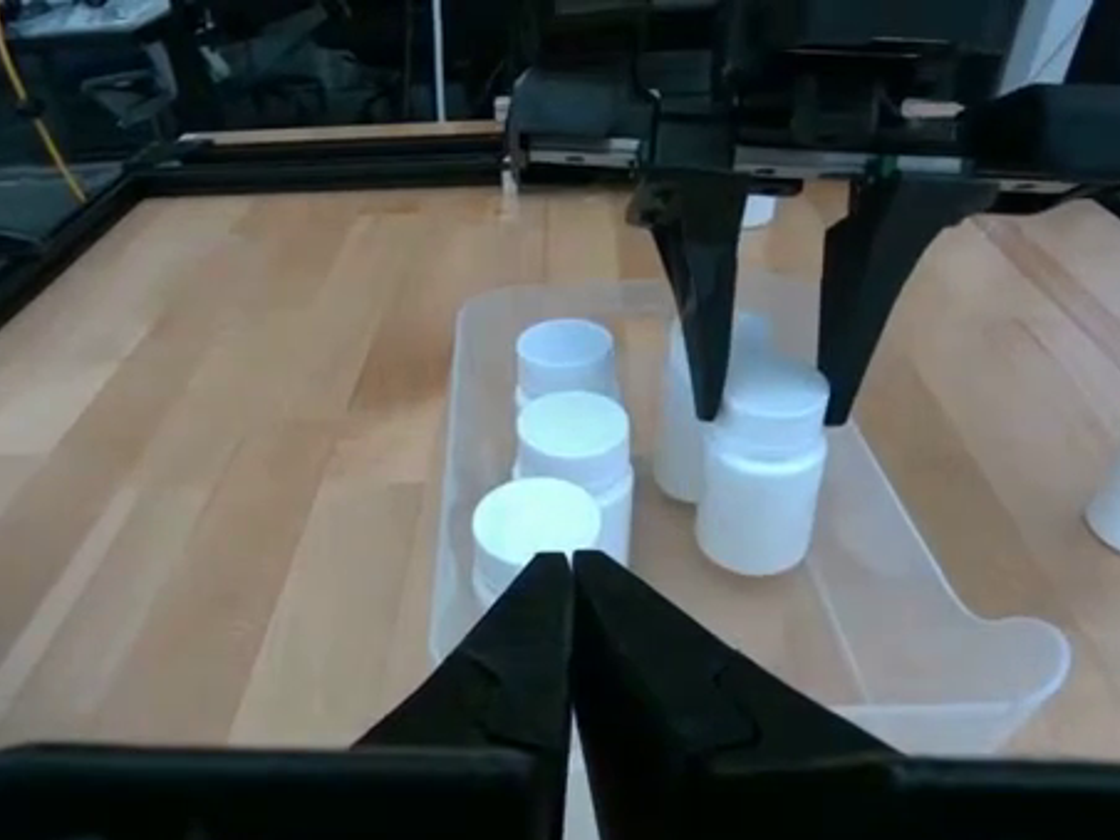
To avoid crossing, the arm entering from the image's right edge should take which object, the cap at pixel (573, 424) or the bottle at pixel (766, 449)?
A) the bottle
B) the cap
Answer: A
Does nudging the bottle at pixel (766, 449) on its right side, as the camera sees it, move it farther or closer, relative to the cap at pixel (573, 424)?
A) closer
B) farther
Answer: A
